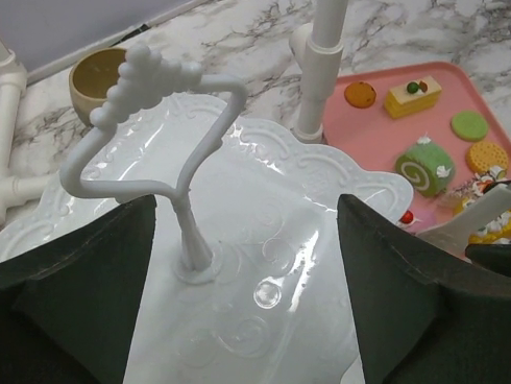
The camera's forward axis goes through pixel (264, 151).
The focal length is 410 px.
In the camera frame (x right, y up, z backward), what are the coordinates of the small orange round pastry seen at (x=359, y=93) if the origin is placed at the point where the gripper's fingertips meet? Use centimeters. 13.4, 9.6, -39.9
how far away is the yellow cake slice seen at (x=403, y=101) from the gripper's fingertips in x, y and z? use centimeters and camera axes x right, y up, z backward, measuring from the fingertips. 17.8, 8.0, -35.6
